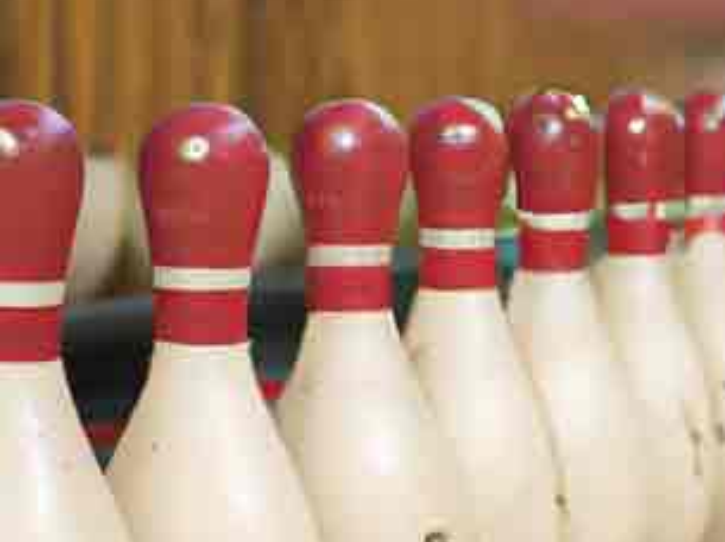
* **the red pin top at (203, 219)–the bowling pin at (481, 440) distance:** 0.2 metres
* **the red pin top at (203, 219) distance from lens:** 1.5 metres
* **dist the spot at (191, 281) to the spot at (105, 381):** 0.1 metres
